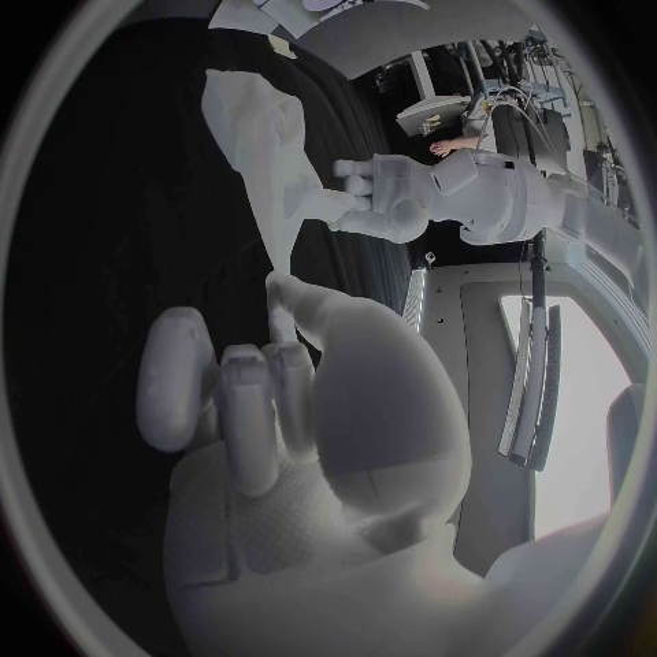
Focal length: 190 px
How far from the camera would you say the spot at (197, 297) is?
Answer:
15.4 inches from the camera.
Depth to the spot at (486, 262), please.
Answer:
It's about 82.6 inches away.
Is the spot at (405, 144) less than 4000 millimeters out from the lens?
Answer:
yes
